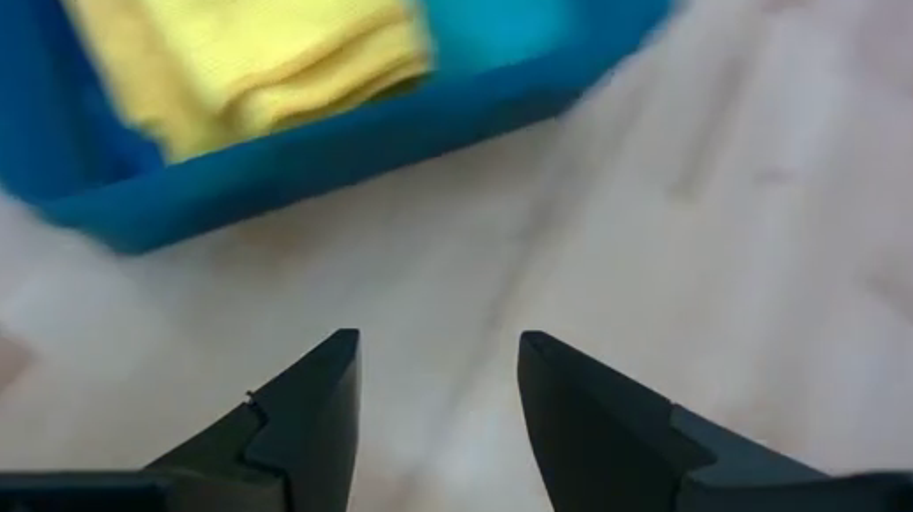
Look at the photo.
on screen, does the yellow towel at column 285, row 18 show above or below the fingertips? Above.
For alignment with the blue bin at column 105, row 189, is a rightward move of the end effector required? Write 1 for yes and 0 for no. 0
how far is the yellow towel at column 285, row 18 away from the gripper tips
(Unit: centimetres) 12.9 cm.
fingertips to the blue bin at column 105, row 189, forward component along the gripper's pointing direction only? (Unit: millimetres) 66 mm.
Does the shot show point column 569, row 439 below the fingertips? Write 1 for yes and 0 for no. 1.
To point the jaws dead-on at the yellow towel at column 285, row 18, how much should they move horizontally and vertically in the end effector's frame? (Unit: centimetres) Left: 4.4 cm and up: 6.4 cm.
